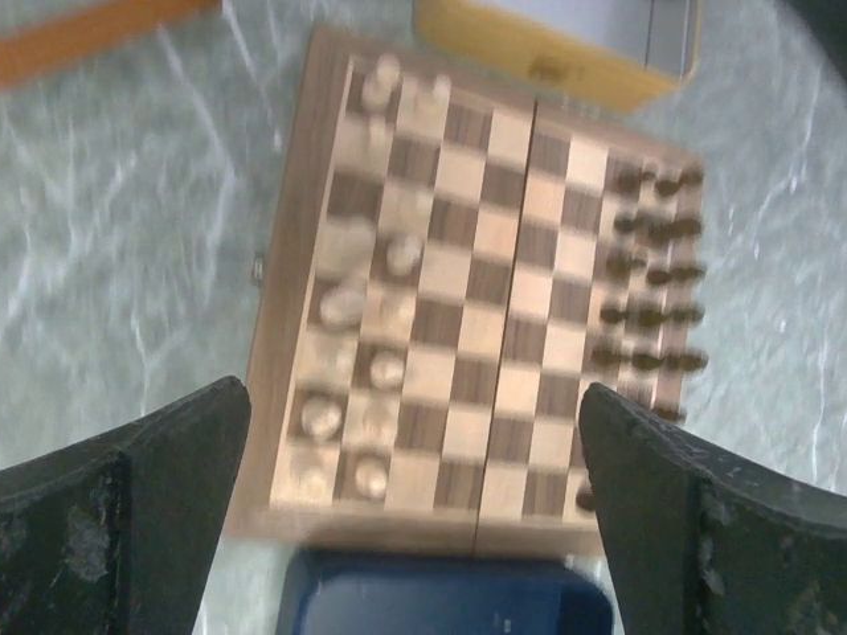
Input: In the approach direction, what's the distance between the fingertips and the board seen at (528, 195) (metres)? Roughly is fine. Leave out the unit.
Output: 0.21
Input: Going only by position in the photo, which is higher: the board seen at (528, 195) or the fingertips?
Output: the board seen at (528, 195)
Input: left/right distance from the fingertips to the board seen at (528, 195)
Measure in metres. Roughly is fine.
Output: right: 0.06
